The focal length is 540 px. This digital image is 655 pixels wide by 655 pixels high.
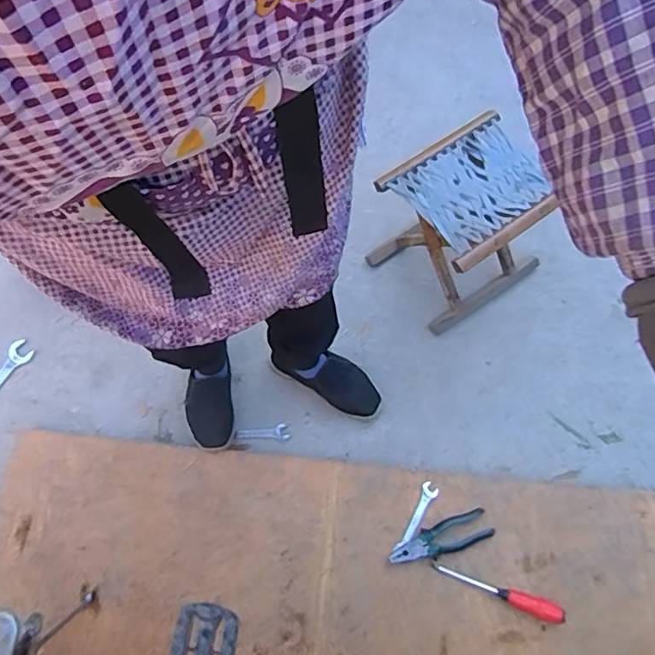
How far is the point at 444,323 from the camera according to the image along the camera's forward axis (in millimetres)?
1196

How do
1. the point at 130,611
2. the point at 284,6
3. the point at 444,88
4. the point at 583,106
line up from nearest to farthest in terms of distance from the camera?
the point at 284,6
the point at 583,106
the point at 130,611
the point at 444,88

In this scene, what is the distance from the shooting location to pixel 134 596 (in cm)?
98.8

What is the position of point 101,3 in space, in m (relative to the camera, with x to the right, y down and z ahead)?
(-0.053, -0.076, 0.122)

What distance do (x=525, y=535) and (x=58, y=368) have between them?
102.0cm

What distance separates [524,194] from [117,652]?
43.11 inches

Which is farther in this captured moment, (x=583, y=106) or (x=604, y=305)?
(x=604, y=305)

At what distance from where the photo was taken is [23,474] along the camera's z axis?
3.591ft

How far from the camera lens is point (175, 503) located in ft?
3.471

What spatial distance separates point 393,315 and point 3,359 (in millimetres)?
907

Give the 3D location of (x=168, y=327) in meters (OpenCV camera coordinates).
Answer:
(-0.225, 0.000, 0.753)

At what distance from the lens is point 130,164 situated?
0.212 meters

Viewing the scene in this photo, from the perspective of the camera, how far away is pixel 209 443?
1.074 metres

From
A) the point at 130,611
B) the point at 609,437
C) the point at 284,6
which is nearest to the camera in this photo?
the point at 284,6

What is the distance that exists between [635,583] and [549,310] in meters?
0.523

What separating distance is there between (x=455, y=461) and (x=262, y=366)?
1.435 feet

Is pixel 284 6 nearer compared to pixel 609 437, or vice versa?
pixel 284 6

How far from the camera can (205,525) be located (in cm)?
104.2

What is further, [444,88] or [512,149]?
[444,88]

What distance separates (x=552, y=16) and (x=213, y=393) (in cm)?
96.3

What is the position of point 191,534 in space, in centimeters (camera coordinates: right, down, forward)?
(-26.0, 39.1, 103.5)

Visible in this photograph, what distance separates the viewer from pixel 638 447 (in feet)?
3.581

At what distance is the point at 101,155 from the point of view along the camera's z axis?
0.192m
